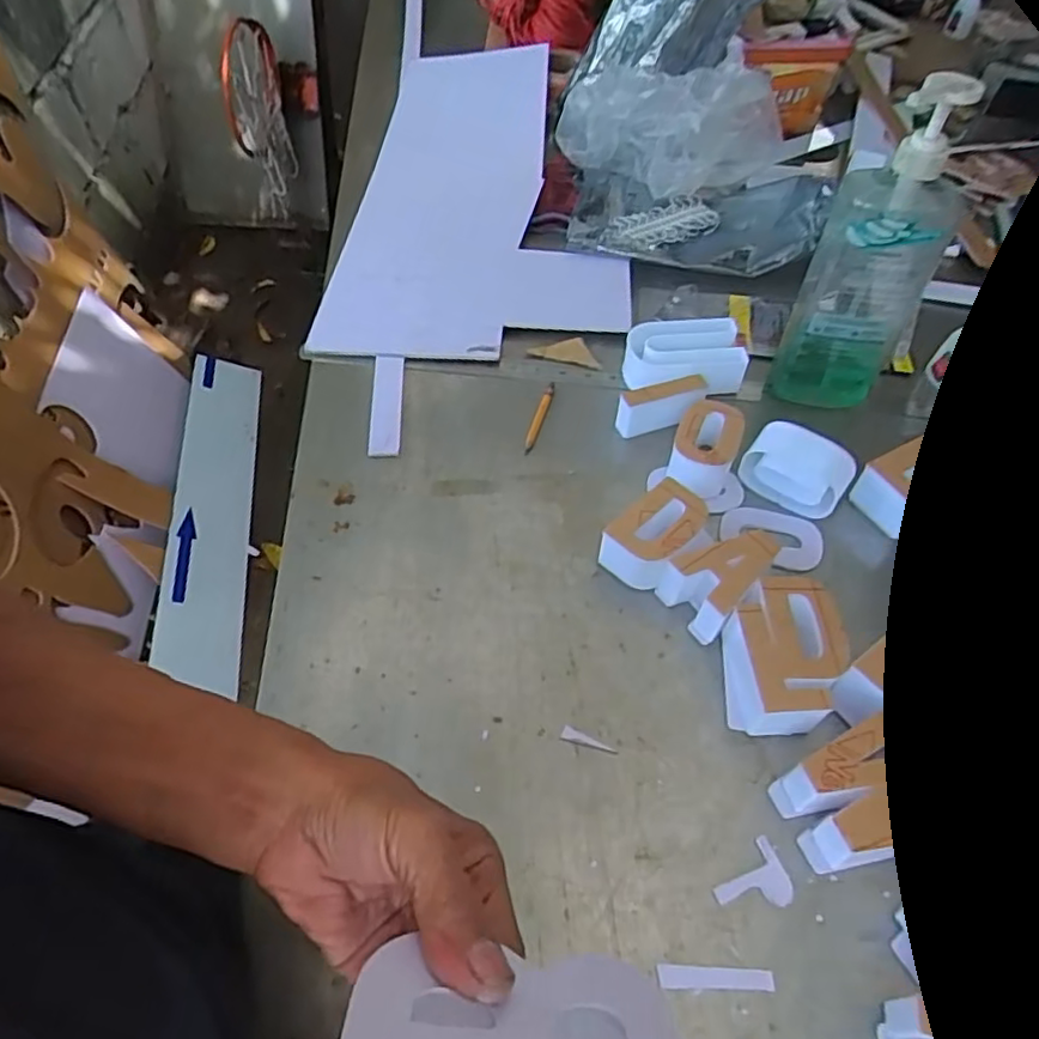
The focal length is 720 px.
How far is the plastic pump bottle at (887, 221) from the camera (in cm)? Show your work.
Edge pixels: (965, 75), (801, 404)
Actual span: about 31.6 cm
Span in pixels = sqrt((965 - 801)^2 + (404 - 75)^2) = 368 px
Depth = focal length * actual span / span in pixels = 720 * 31.6 / 368 = 61.8 cm
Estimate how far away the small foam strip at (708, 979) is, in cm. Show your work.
Edge pixels: (657, 976), (774, 983)
Actual span: about 6.9 cm
Span in pixels = sqrt((774 - 657)^2 + (983 - 976)^2) = 117 px
Depth = focal length * actual span / span in pixels = 720 * 6.9 / 117 = 42.5 cm
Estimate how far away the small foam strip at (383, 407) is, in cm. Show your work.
Edge pixels: (389, 356), (383, 458)
Actual span: about 9.8 cm
Span in pixels = sqrt((389 - 383)^2 + (458 - 356)^2) = 102 px
Depth = focal length * actual span / span in pixels = 720 * 9.8 / 102 = 69.2 cm
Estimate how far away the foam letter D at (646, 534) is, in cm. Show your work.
Edge pixels: (690, 491), (612, 576)
Actual span: about 9.3 cm
Span in pixels = sqrt((690 - 612)^2 + (576 - 491)^2) = 115 px
Depth = focal length * actual span / span in pixels = 720 * 9.3 / 115 = 58.2 cm
